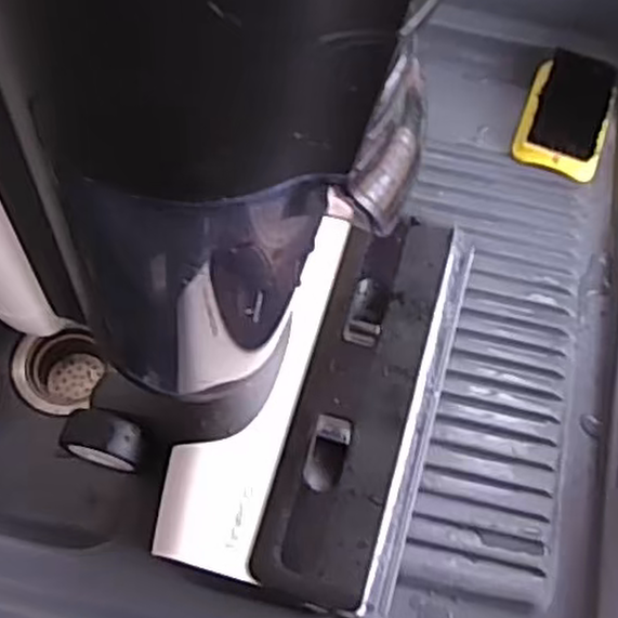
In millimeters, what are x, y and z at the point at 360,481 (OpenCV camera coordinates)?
(31, 102, 470)

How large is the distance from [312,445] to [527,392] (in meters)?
0.186

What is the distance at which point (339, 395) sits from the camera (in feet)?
1.599

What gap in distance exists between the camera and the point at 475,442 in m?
0.553

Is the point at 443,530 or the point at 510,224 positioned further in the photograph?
the point at 510,224

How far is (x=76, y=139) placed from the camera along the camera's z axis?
220 millimetres

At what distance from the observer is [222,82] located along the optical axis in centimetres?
19.8

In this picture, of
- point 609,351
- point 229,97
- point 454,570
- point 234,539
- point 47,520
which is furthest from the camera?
point 47,520

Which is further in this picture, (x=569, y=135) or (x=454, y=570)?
(x=569, y=135)

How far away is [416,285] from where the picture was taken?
1.701 feet

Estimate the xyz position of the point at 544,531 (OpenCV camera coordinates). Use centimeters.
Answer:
(15.8, 15.0, 53.4)

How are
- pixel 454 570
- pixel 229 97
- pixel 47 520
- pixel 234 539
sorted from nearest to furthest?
pixel 229 97 < pixel 234 539 < pixel 454 570 < pixel 47 520

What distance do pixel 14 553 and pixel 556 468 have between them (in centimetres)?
36.5

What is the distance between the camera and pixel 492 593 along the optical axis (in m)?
0.514

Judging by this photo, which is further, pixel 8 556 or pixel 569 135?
pixel 569 135

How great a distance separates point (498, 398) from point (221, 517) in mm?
222

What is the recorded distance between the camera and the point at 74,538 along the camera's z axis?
664 mm

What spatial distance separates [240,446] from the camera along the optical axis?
1.568 feet

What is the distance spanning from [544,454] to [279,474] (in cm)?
20.2

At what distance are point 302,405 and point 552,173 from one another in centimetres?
31.7

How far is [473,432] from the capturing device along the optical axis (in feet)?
1.821

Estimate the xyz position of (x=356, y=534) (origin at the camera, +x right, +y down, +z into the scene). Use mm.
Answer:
(27, 130, 457)

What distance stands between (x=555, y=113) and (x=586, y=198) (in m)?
0.074
